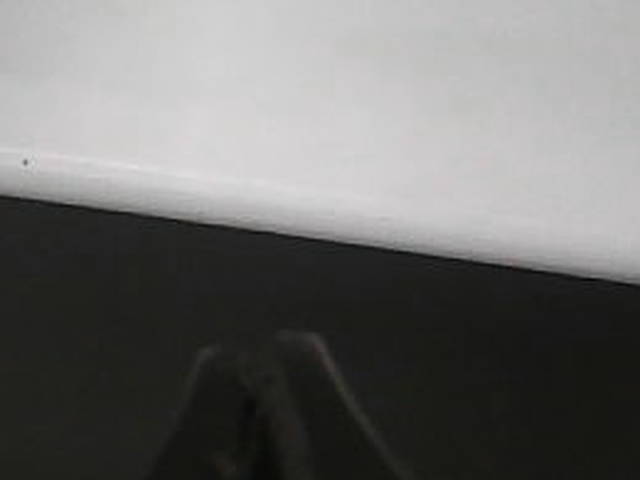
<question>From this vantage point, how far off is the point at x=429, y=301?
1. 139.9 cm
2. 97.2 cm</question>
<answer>2</answer>
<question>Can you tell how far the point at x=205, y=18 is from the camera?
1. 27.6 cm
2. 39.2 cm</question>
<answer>2</answer>
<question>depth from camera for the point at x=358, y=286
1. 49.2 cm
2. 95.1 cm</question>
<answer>2</answer>
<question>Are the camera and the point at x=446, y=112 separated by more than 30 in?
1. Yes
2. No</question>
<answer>2</answer>
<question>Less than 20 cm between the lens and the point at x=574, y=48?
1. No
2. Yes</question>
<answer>1</answer>
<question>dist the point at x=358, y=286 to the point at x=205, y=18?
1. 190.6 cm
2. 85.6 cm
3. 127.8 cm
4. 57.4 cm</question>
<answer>4</answer>
